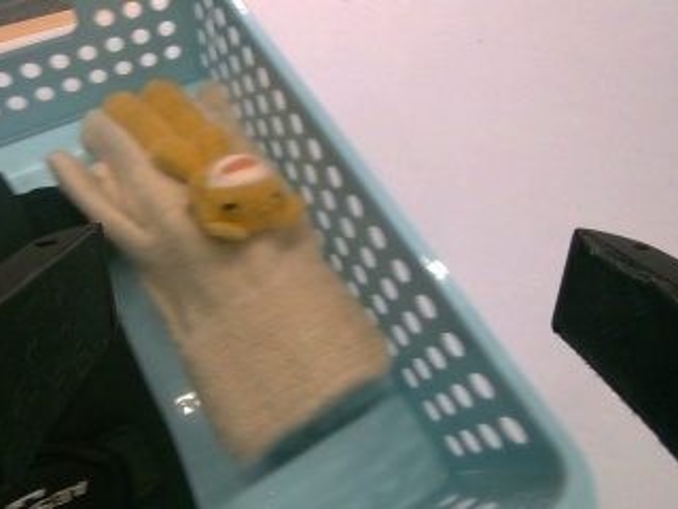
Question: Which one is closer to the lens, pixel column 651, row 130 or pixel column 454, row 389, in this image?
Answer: pixel column 454, row 389

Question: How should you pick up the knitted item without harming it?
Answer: Pinch the thick cuff gently and lift slowly, so the knit doesn't snag or pull on the little animal attached to it.

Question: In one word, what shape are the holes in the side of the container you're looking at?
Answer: Oval

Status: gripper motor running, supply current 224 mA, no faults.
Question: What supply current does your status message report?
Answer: The reported supply current is 224 mA.

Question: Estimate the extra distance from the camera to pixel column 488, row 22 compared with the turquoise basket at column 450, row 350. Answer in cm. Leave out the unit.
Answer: 18.2

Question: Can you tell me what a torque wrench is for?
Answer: A torque wrench tightens a bolt or nut to a specific, set amount of turning force.

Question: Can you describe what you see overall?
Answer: A blue-green plastic basket with perforated sides sits on a pale surface. Inside it is a beige fuzzy glove with a mustard-yellow animal figure on it, next to something black on the left. Dark gripper fingers show at both sides of the view.

